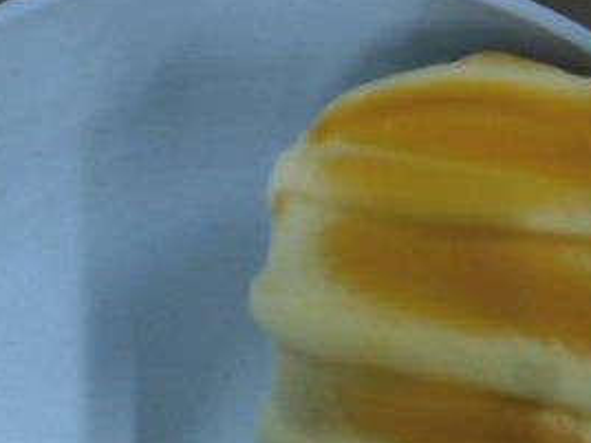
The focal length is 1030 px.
Q: depth of the point at (78, 168)
Use centimetres. Answer in JSON.
A: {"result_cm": 17.7}
Q: Camera-wise, the point at (173, 364) or the point at (583, 274), which is closer? Answer in JSON.
A: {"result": "point at (583, 274)"}
Q: What's the 3D distance the point at (173, 364) to the point at (583, 274), in centimetres? Answer in JSON.
A: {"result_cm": 7.6}
Q: Say the depth of the point at (398, 135). Use centimetres. Answer in JSON.
A: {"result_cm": 14.7}
Q: what depth is the point at (398, 243) at
Use centimetres. Answer in JSON.
A: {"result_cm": 14.2}
